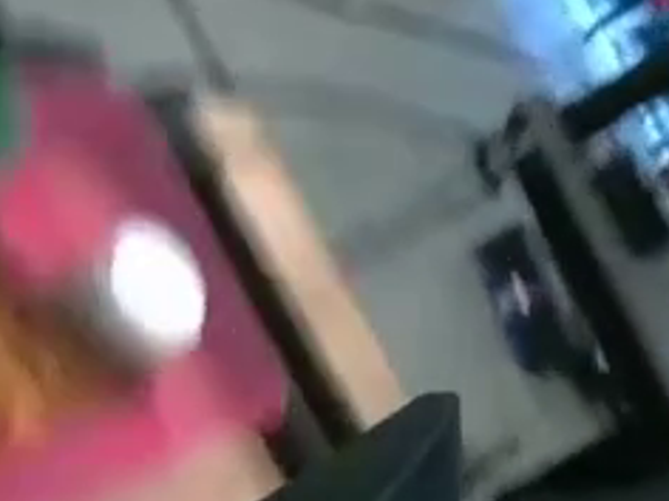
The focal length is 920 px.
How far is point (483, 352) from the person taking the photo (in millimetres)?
2899

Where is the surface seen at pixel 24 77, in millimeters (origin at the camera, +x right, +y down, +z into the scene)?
(-137, -79, 466)

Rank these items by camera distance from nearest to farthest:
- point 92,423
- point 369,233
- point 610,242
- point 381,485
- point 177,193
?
point 381,485 → point 92,423 → point 177,193 → point 610,242 → point 369,233

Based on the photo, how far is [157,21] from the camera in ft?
8.221

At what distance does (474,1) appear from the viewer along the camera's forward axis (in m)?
4.909

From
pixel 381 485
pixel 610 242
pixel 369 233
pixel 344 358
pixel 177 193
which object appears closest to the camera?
pixel 381 485

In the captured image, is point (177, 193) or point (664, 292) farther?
point (664, 292)

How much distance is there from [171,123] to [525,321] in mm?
2786

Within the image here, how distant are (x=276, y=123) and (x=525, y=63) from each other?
2.696 meters

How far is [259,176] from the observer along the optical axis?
27.64 inches

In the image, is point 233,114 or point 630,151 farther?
point 630,151

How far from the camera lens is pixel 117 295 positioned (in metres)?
0.361

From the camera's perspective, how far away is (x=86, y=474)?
44.8 cm

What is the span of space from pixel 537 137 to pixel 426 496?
856 millimetres

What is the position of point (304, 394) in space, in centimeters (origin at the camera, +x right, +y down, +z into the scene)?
(-1.6, 9.0, 59.0)

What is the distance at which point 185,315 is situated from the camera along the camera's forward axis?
1.248 feet

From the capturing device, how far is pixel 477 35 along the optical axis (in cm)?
467.0

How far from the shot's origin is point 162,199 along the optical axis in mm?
512

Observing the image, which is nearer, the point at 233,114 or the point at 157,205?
the point at 157,205

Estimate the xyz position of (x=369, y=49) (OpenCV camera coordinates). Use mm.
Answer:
(146, -757, 3536)

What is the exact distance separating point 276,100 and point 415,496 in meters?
2.698

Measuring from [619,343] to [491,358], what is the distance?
2.125m

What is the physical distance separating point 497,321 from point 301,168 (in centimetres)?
91.2
